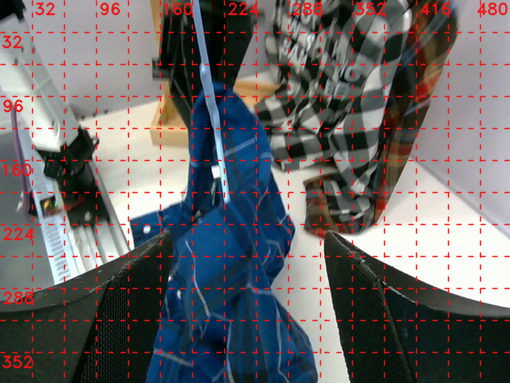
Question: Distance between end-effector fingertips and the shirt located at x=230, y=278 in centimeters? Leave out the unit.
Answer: 4.4

